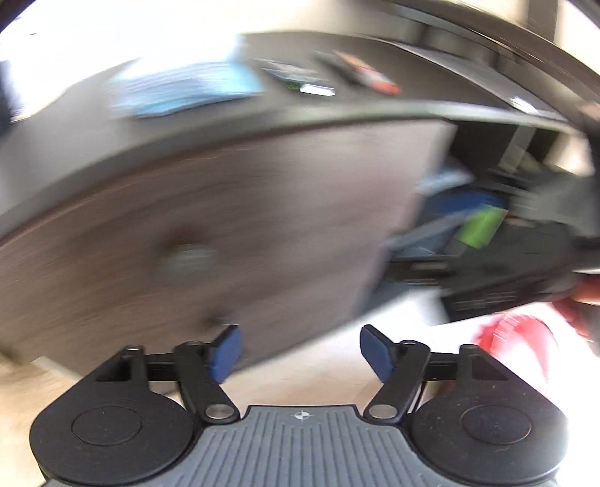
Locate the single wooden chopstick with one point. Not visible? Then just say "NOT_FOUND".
NOT_FOUND
Point to a blue plastic packet, then give the depth in millimetres. Not visible? Then just say "NOT_FOUND".
(183, 86), 189 millimetres
